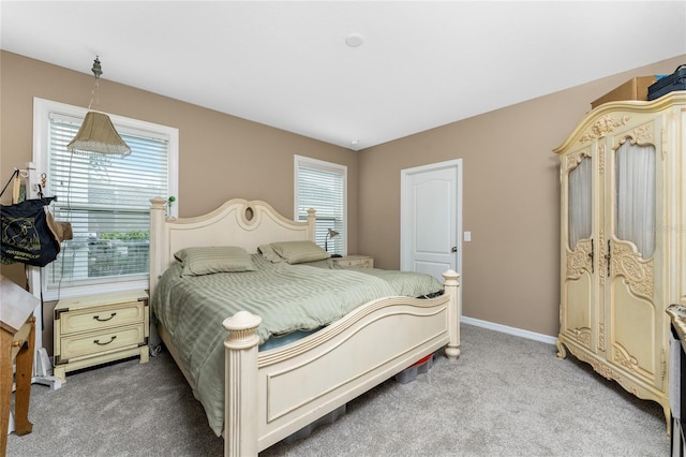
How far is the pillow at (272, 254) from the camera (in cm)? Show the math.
Edge pixels: (258, 247), (284, 261)
Real span ≈ 33.3 cm
Span in pixels = √((284 - 258)² + (261 - 247)²) = 30 px
Focal length ≈ 290 px
Distance = focal length · real span / span in pixels = 290 · 33.3 / 30 = 321.9 cm
